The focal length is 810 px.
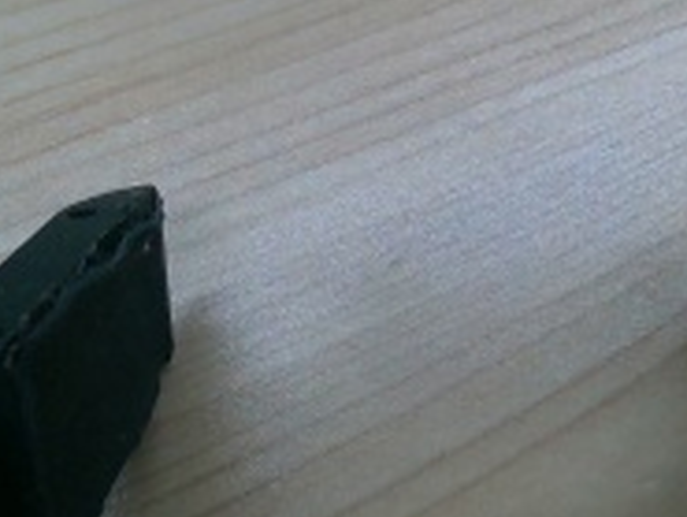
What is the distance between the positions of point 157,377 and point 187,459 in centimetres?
1.0

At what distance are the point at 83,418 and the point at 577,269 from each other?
2.60 inches

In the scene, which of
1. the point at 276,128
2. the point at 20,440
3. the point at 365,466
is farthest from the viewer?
the point at 276,128

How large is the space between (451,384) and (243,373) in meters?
0.026

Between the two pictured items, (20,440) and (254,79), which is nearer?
(20,440)

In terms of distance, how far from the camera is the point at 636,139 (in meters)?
0.117

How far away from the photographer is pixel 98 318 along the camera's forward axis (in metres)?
0.075

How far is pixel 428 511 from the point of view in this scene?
0.097 meters

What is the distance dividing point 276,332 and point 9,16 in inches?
2.80

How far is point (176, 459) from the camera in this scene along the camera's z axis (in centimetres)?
10.1

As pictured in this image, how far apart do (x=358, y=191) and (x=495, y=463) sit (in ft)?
0.135

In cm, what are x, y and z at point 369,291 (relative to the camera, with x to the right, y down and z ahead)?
(0.4, 0.4, 10.9)

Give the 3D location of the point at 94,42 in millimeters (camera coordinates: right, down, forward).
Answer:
(-40, -34, 128)

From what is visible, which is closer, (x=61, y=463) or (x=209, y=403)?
(x=61, y=463)

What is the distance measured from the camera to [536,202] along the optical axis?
0.370 feet

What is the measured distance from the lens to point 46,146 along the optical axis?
0.394 feet

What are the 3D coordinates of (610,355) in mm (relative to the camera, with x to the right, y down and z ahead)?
(34, 12, 103)

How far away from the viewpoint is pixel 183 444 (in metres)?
0.101

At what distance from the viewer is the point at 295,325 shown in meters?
0.107

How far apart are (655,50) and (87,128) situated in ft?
0.291

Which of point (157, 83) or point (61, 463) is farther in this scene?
point (157, 83)

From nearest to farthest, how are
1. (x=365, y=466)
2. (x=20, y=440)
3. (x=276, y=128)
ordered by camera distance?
(x=20, y=440)
(x=365, y=466)
(x=276, y=128)

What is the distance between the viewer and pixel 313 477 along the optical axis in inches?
3.90
